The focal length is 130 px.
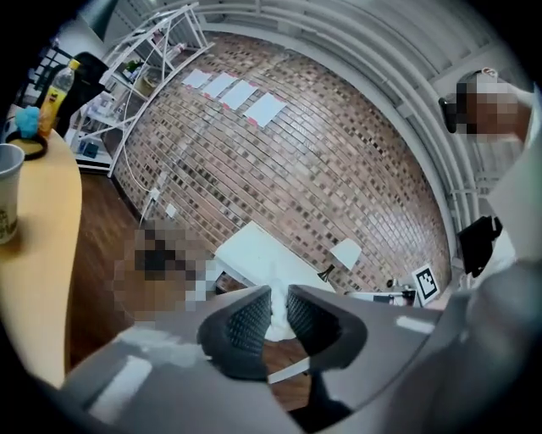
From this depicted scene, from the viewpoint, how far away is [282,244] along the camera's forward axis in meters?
0.972

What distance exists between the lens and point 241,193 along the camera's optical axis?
0.920 m

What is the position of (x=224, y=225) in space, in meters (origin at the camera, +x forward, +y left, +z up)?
(0.950, 0.394, -0.033)

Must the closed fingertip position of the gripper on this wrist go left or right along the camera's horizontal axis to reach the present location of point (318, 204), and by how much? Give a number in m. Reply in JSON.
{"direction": "right", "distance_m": 0.320}

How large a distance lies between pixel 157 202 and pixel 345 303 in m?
1.406

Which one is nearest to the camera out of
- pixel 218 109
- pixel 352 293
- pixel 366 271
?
pixel 352 293

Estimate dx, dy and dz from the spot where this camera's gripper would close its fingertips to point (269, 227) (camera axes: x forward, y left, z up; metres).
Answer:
(0.848, 0.054, 0.009)

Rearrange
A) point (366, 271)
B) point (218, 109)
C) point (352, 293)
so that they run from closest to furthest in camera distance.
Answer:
point (352, 293) < point (218, 109) < point (366, 271)

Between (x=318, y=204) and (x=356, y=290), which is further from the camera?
(x=356, y=290)

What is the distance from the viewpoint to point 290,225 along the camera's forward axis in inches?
37.80

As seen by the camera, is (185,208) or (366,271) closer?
(185,208)

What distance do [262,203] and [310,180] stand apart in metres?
0.395

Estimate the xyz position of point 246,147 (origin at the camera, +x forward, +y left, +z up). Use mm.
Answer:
(875, 218, 557)

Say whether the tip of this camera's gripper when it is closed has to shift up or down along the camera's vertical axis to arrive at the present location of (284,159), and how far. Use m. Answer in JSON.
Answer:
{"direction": "up", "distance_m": 0.513}

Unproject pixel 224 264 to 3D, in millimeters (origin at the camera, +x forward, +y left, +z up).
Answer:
(378, 161, -137)

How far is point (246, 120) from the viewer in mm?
842

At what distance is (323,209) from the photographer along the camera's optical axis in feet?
3.113

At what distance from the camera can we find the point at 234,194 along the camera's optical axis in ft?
3.018

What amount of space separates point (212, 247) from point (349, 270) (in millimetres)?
1200

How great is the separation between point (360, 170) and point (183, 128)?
5.119 feet

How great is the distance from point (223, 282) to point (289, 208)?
0.847 m

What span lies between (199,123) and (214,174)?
50.2 cm

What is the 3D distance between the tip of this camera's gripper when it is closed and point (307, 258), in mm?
955

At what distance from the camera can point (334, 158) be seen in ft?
2.940

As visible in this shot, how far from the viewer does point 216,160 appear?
34.69 inches

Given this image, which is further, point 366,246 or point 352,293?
point 366,246

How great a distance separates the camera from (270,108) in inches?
32.72
